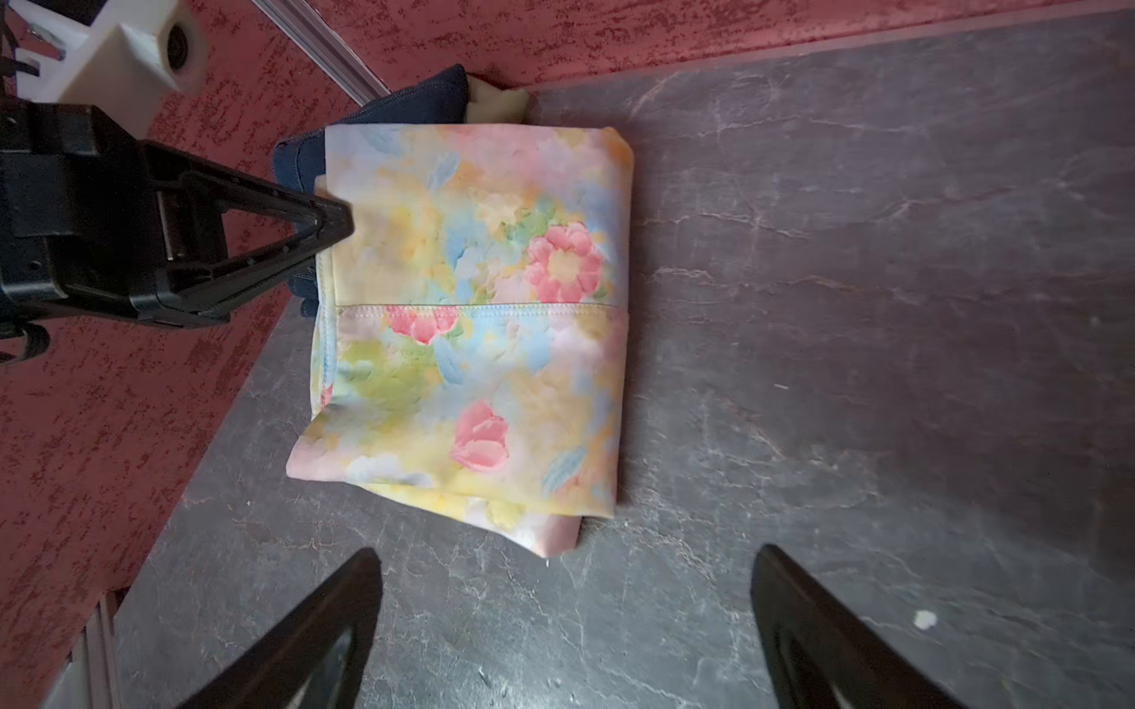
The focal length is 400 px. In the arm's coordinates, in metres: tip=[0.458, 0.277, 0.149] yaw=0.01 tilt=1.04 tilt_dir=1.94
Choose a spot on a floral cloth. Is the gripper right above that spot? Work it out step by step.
Floral cloth: at (470, 343)
Going straight down, the gripper lands at: (697, 572)
Error right in the image ≈ -0.107 m
Error up in the image ≈ 0.117 m
Image right, in the arm's axes = (cos(yaw), sin(yaw)) = (cos(0.01), sin(0.01)) = (1.000, 0.010)
Image up, in the arm's axes = (-sin(yaw), cos(yaw)) = (-0.010, 1.000)
Move = error right × image right + error up × image up = -0.107 × (1.000, 0.010) + 0.117 × (-0.010, 1.000) = (-0.108, 0.116) m
Target = tip + move = (0.458, 0.277) + (-0.108, 0.116) = (0.350, 0.393) m
Length of the move = √((-0.108)² + 0.116²) = 0.158 m
Lined up (within 0.02 m)? 0.158 ≥ 0.02, so no
